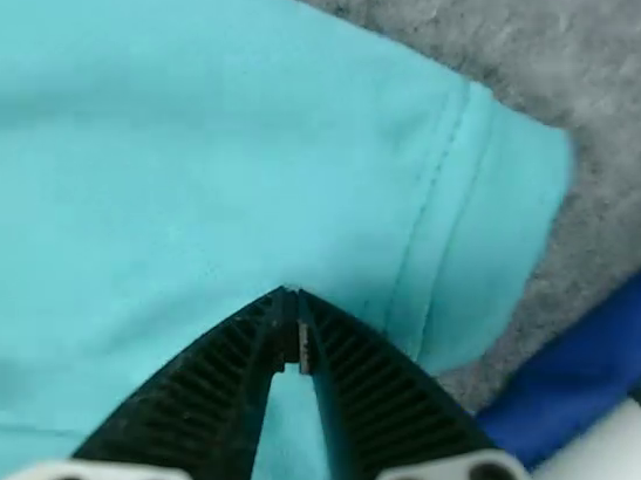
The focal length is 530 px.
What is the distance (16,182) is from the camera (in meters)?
0.125

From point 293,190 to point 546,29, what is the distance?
2.58 inches

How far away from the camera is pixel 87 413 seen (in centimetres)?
14.2

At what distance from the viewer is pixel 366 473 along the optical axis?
0.081 meters

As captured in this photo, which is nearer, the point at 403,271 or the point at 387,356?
the point at 387,356

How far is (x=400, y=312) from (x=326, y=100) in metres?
0.053

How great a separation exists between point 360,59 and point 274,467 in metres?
0.106

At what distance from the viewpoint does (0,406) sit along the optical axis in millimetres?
143

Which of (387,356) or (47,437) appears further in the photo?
(47,437)

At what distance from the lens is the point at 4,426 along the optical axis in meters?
0.144

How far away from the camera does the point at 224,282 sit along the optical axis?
5.12 inches

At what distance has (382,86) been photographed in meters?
0.114

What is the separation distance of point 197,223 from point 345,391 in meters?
0.055

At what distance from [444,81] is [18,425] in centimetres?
13.9

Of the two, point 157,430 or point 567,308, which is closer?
point 157,430

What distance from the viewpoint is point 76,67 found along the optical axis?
115 mm

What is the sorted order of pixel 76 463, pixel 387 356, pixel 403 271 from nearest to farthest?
pixel 76 463, pixel 387 356, pixel 403 271

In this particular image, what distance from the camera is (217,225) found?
12.7 cm

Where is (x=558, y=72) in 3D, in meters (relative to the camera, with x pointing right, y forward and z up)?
(0.053, 0.118, 0.038)

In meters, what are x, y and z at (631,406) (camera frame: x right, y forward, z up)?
(0.065, 0.111, -0.035)

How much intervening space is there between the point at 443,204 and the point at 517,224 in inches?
0.71

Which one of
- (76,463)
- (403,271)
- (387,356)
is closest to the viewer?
(76,463)

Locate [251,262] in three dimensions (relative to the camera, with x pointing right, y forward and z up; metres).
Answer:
(-0.017, 0.129, -0.006)
